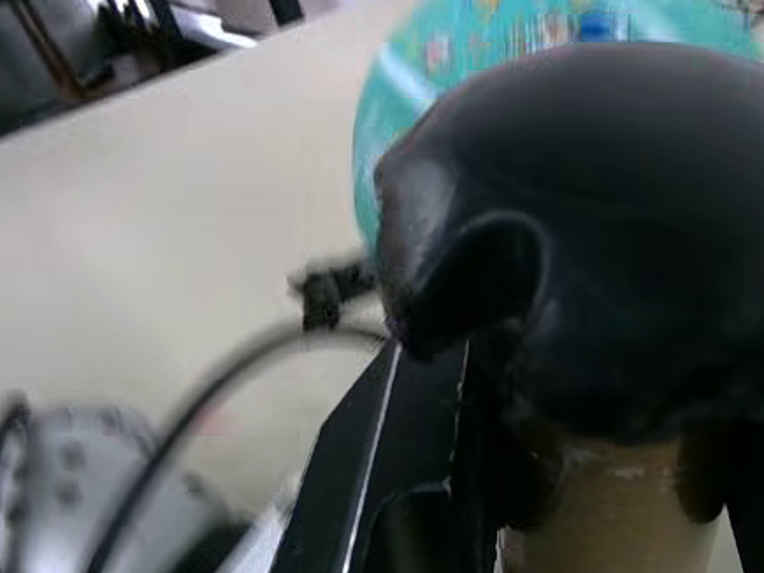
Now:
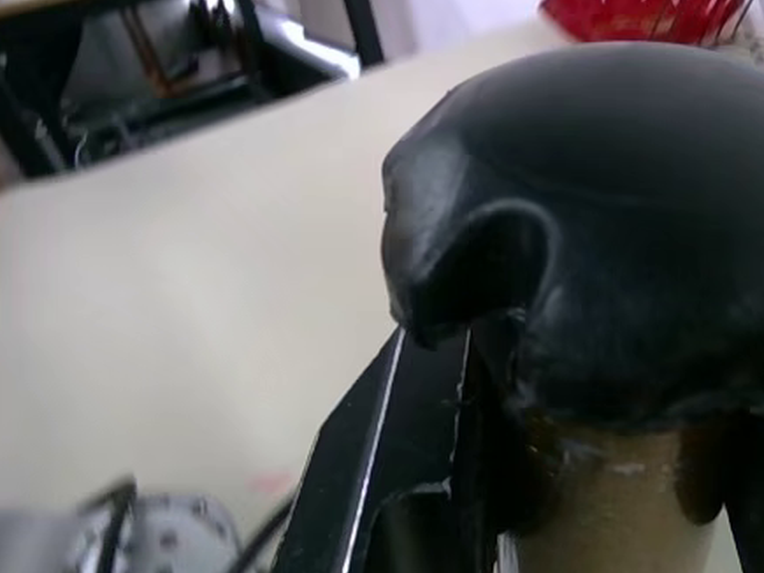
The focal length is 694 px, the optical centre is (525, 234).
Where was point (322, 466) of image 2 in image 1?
on the gripper
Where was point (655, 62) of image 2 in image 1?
on the gripper
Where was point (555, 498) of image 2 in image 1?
on the gripper
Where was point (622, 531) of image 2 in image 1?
on the gripper
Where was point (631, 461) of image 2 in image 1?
on the gripper
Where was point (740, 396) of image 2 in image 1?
on the gripper
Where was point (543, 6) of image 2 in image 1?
out of view
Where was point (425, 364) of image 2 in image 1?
on the gripper
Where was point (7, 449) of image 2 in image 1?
out of view
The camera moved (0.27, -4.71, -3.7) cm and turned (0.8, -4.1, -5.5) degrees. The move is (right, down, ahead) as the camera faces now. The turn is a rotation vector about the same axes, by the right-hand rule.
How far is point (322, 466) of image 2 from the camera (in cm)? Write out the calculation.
Match in image 1: it moves with the camera, so can't triangulate
Estimated depth ~ 6.1 cm
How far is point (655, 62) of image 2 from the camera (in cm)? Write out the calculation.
Match in image 1: it moves with the camera, so can't triangulate
Estimated depth ~ 6.7 cm
